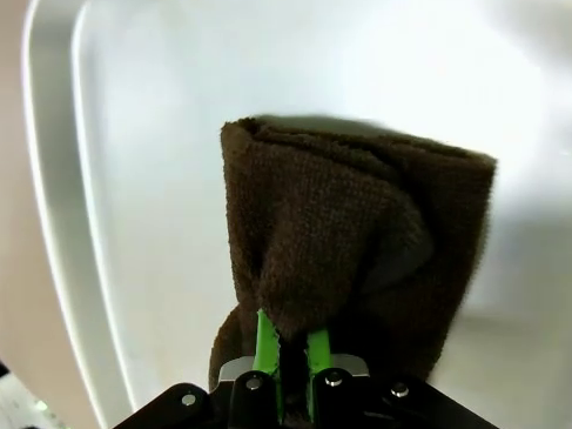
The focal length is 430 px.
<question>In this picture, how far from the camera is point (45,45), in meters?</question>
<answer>0.193</answer>
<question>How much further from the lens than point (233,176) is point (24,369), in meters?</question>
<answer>0.366</answer>
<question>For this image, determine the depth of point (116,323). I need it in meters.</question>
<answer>0.262</answer>
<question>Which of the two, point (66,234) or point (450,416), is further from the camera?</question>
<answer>point (66,234)</answer>
